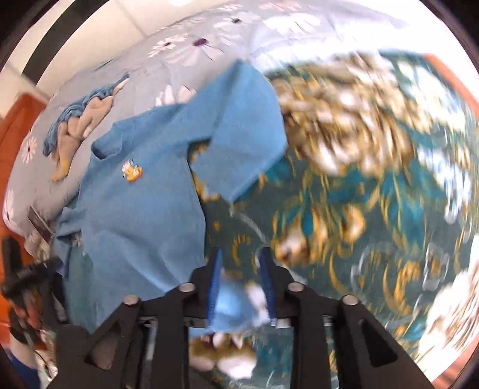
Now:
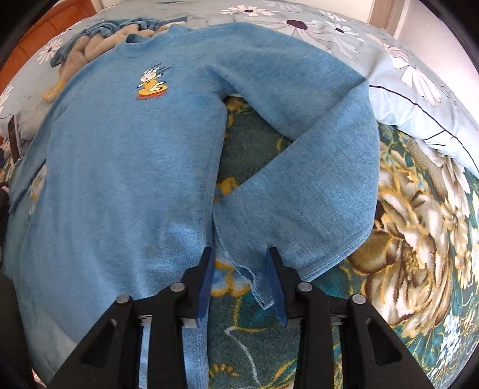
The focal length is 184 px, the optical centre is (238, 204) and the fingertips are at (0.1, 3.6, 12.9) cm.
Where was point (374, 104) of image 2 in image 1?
[262, 62]
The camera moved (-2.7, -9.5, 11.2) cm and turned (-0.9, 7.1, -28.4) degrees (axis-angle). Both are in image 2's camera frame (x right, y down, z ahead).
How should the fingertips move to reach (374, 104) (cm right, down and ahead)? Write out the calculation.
In image 1: (262, 62)
Lens distortion: too large to triangulate
Depth ≈ 14.0 cm
Right of the camera ≈ 15.2 cm
Down from the camera ≈ -11.2 cm
From the fingertips = (right, down, depth) - fingertips = (15.2, -11.2, 14.0) - (0.1, 3.6, 12.9) = (15.1, -14.8, 1.1) cm
Between the fingers? no
